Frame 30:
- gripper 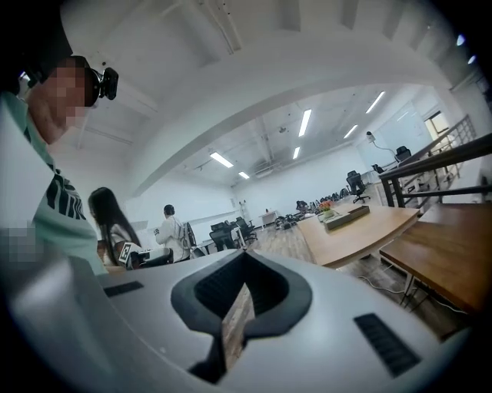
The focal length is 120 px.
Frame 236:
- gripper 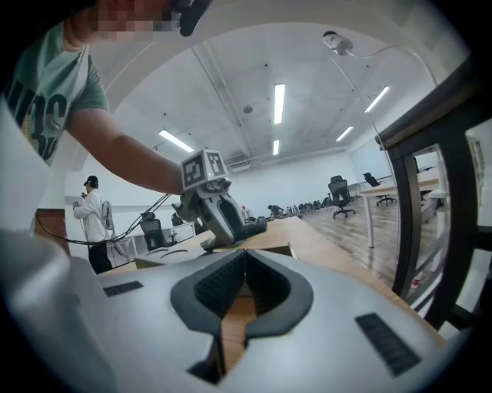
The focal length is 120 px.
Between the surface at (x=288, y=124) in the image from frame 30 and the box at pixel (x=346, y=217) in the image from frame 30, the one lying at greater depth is the surface at (x=288, y=124) in the image from frame 30.
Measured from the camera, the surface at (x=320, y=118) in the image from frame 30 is 3.83m away.
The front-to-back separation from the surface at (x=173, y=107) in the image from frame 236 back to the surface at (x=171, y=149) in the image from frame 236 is 1.32m.
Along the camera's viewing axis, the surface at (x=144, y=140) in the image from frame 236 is 2.55m out.
